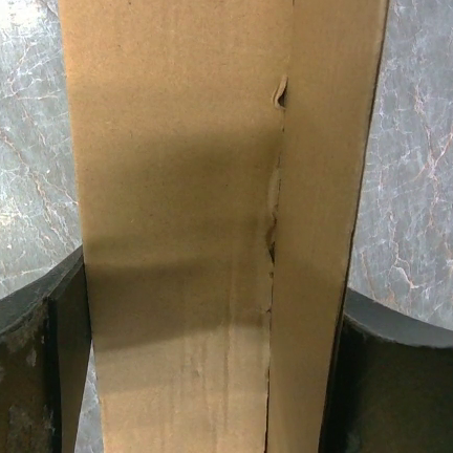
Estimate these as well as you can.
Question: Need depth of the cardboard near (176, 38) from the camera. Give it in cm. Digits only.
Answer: 10.4

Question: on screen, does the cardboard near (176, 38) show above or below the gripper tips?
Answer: above

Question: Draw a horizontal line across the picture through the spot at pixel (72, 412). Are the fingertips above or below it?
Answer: above

